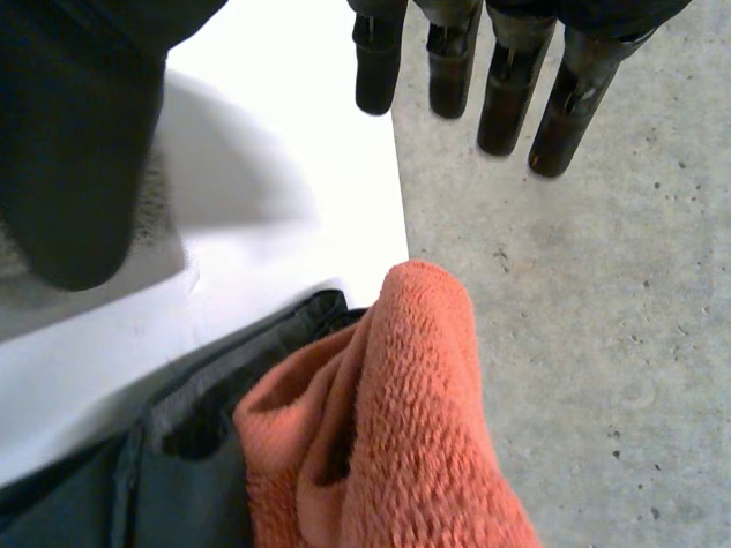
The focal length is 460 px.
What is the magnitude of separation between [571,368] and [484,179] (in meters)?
0.23

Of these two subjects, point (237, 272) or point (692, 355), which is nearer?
point (237, 272)

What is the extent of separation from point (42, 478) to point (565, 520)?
56.7 centimetres

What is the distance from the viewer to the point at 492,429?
0.54 metres

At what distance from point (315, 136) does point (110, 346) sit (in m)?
0.21

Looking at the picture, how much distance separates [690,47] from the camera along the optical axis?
0.42m

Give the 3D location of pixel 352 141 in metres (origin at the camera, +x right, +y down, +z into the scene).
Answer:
(-0.011, -0.115, 0.394)

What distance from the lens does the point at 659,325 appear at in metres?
0.47

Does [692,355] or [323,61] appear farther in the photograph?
[692,355]

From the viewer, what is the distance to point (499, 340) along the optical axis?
52.6 cm

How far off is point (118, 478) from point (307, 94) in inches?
10.72

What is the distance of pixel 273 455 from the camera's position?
114 millimetres

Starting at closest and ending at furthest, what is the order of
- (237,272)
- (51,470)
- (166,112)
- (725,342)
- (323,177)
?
(51,470) < (166,112) < (237,272) < (323,177) < (725,342)

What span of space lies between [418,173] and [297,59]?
0.25m

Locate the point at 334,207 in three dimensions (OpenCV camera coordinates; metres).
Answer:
(-0.024, -0.051, 0.343)

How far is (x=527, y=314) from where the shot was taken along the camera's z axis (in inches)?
20.13

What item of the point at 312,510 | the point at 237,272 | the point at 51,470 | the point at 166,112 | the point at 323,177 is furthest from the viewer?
the point at 323,177

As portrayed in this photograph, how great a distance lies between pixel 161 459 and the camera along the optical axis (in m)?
0.10

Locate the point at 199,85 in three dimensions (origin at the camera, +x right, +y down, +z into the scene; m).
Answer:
(-0.077, -0.087, 0.209)

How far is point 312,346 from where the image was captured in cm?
17.9

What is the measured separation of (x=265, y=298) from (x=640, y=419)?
44.7cm

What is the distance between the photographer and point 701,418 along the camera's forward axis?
46.6cm

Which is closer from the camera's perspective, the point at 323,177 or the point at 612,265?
the point at 323,177
